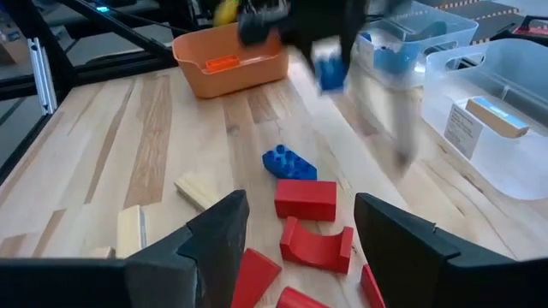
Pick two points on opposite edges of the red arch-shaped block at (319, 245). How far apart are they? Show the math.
True span ≈ 5.8 cm
Opposite edges: (281, 238), (350, 251)
Span in pixels = √((350 - 281)² + (251 - 238)²) = 70 px
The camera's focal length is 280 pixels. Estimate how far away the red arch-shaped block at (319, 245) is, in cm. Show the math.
Distance = focal length · true span / span in pixels = 280 · 5.8 / 70 = 23.2 cm
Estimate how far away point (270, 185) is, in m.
0.332
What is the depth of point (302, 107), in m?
0.449
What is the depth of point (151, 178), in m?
0.364
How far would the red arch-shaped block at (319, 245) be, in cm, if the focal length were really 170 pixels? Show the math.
Distance = focal length · true span / span in pixels = 170 · 5.8 / 70 = 14.1 cm
